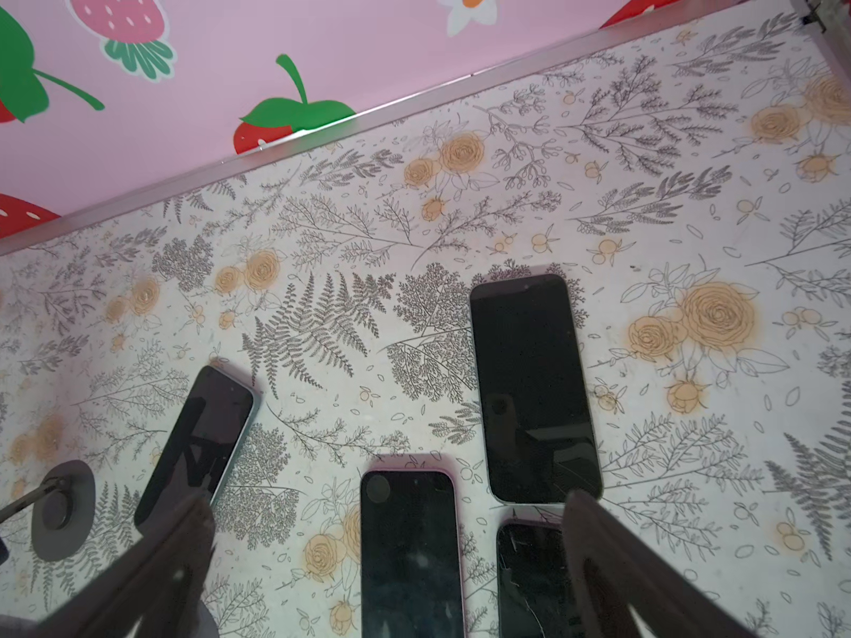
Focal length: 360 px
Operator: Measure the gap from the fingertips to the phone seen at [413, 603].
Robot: 19.9 centimetres
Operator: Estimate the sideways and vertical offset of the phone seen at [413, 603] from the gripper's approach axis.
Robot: right by 1.6 centimetres, then down by 18.5 centimetres
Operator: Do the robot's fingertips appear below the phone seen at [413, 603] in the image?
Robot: no
